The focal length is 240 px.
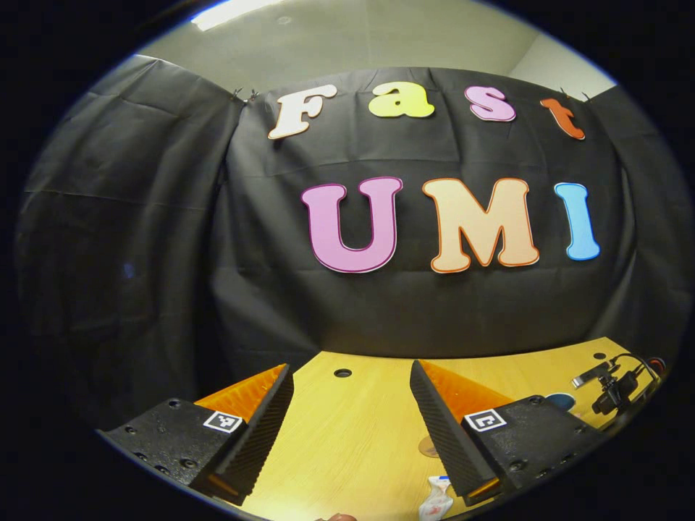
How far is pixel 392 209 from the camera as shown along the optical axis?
62.7 cm

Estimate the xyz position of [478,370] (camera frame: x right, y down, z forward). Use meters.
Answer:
(0.363, 0.349, 0.505)

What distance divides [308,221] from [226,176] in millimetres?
421

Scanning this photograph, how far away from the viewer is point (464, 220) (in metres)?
0.579

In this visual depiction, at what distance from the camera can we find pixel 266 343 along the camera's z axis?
72.8 cm

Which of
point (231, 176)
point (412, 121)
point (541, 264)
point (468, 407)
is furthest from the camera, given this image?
point (231, 176)

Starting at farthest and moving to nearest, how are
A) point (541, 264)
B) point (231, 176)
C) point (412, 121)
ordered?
point (231, 176), point (412, 121), point (541, 264)

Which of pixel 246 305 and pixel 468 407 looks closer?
pixel 468 407

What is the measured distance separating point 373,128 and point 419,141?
6.72 inches

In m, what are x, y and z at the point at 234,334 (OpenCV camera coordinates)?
(-0.410, 0.301, 0.725)

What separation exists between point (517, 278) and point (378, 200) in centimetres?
48.7

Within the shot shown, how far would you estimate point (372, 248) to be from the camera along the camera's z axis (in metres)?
0.654

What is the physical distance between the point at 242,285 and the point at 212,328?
9.15 inches

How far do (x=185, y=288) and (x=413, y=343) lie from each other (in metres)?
0.751

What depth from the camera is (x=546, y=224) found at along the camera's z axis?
1.638ft

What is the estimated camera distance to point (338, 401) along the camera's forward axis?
448mm

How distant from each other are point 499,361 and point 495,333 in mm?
103

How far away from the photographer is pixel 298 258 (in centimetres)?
71.7

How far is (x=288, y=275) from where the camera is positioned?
28.83 inches

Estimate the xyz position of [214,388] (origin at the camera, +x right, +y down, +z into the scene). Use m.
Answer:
(-0.513, 0.553, 0.647)

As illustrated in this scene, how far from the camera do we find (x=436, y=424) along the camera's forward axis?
0.080 meters

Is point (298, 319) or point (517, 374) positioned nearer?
point (517, 374)
